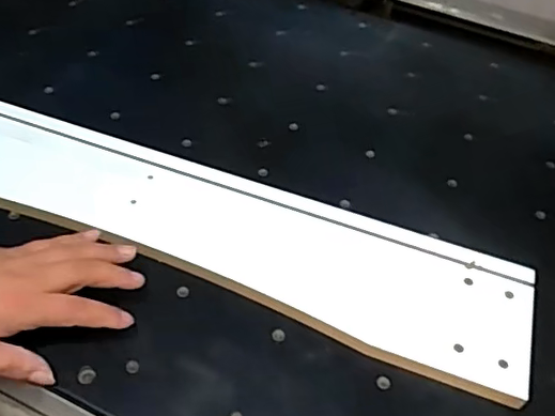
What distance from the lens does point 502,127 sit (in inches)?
25.38

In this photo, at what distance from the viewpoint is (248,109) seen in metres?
0.64

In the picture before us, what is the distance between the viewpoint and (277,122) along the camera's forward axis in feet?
2.04

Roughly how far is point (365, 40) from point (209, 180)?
316 mm

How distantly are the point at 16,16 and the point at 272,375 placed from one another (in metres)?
0.55

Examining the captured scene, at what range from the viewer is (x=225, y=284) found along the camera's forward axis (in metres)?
0.47

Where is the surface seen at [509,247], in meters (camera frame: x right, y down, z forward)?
(0.199, 0.034, 0.527)

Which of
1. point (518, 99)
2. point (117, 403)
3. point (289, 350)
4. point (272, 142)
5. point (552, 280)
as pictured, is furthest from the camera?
point (518, 99)

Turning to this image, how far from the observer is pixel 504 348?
45.0 centimetres

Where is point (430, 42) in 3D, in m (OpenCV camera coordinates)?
(0.186, -0.203, 0.741)

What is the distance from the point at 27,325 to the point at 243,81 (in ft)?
1.21

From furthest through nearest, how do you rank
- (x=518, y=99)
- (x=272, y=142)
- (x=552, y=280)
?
(x=518, y=99), (x=272, y=142), (x=552, y=280)

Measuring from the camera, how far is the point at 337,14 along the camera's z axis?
2.573 feet

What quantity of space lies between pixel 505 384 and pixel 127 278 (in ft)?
0.92

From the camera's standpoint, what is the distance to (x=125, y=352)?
432 millimetres

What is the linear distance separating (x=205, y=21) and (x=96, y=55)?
0.479ft

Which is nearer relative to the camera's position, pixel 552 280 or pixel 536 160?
pixel 552 280

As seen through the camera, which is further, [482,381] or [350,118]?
[350,118]

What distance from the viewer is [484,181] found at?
59.6 cm

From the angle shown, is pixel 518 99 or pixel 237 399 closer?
pixel 237 399

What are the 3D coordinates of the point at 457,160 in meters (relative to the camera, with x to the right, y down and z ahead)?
(0.179, -0.047, 0.607)

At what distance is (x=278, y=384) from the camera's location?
0.43 metres

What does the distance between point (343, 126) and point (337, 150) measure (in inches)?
1.46
